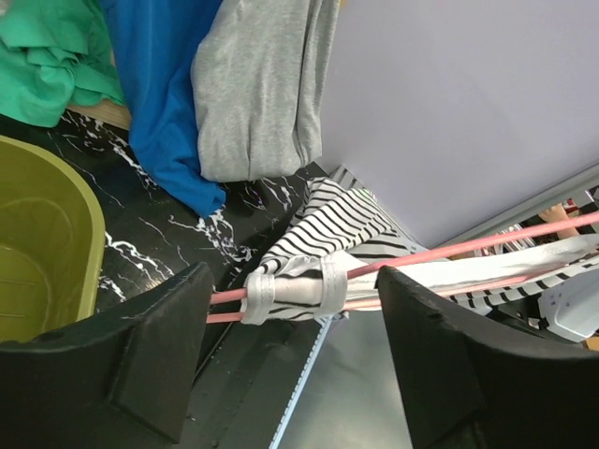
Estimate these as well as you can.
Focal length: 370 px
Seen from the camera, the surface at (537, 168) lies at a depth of 67.4 centimetres.
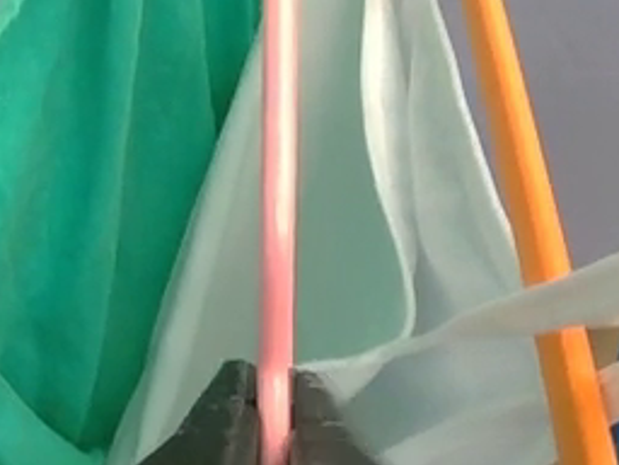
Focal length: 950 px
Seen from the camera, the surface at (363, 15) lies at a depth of 25.1 centimetres.
